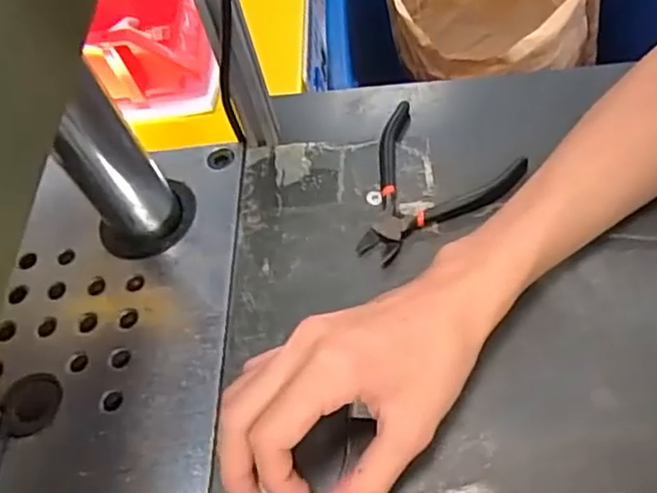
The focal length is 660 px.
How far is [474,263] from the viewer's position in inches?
13.63

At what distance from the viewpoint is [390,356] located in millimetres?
318

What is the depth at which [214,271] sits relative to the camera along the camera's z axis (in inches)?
17.18

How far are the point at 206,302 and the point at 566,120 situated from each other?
0.967 feet

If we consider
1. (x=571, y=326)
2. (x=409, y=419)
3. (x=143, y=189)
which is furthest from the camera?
(x=143, y=189)

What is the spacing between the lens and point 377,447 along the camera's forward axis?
1.049 feet

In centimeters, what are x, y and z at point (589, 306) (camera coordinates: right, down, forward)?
(15.4, 3.5, 37.5)

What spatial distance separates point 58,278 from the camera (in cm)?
45.4

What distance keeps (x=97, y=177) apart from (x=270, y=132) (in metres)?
0.120

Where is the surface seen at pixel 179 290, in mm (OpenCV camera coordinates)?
(-90, 26, 431)

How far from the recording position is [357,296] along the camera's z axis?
40.4 cm

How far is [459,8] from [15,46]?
0.875 meters

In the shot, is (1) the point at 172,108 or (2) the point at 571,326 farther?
(1) the point at 172,108

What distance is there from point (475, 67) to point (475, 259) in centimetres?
41.5

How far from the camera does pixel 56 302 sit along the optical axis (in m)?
0.444

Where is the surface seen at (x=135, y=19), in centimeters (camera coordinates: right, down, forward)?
(-17.9, -21.6, 63.9)

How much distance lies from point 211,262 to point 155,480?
134 millimetres

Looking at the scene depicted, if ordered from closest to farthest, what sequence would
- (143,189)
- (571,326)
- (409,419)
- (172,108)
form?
(409,419) < (571,326) < (143,189) < (172,108)

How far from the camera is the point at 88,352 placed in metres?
0.418

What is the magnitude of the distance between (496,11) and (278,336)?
905mm

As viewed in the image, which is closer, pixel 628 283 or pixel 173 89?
pixel 628 283

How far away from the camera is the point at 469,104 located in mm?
480

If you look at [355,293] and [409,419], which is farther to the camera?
[355,293]
